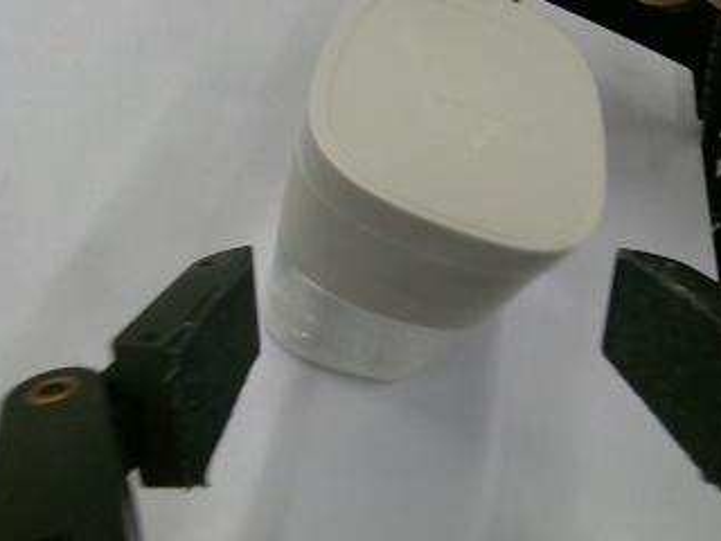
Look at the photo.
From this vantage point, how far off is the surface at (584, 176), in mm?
118
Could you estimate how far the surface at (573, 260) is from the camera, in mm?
253
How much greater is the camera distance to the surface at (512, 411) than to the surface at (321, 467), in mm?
28
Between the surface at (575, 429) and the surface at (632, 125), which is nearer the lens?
surface at (575, 429)
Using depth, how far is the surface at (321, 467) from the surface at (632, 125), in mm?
290
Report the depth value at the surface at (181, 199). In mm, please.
214
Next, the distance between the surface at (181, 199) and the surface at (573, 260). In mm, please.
195
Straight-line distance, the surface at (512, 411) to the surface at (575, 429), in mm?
31
